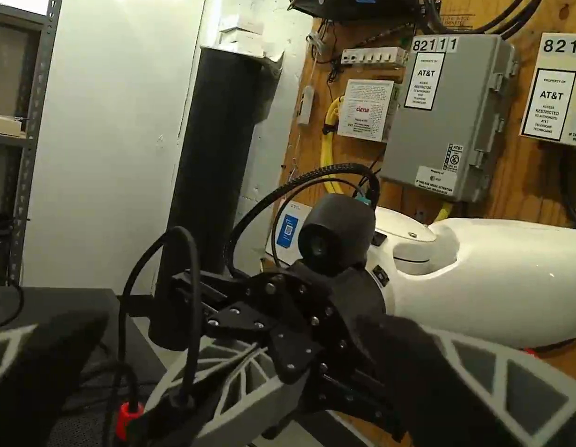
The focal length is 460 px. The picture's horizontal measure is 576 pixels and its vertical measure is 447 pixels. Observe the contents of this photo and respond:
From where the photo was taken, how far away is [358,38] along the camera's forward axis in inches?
56.72

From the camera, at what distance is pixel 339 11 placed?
134.2 cm

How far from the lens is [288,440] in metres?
1.454

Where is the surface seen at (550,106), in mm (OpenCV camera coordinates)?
(522, -225, 885)

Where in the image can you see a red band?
[129, 414]

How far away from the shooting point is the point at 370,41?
139.9 cm

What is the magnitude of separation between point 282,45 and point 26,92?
3.292 feet

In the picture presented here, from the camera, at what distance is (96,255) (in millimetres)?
1866

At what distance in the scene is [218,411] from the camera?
0.192m

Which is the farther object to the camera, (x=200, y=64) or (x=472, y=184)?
(x=200, y=64)

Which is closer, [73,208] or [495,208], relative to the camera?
[495,208]

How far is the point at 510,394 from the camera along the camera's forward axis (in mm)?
84

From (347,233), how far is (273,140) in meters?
1.559

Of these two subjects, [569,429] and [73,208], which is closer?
[569,429]

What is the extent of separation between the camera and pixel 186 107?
76.35 inches

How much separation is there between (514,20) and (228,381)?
1.123 meters

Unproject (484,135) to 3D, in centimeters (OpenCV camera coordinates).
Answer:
(44.3, -19.4, 102.4)

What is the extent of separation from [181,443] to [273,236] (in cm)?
144.5
